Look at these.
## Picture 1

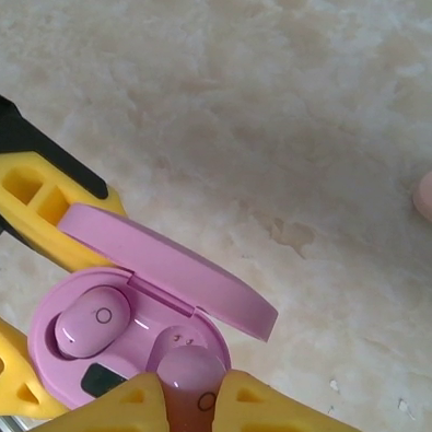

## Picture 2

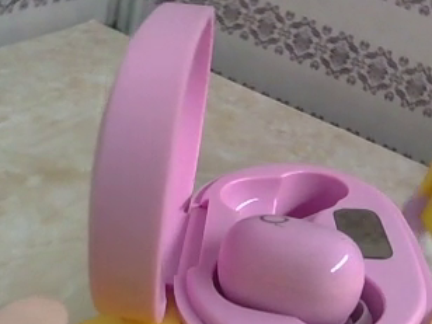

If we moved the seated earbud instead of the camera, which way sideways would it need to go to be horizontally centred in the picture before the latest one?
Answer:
right
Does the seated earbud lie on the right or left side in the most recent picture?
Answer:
right
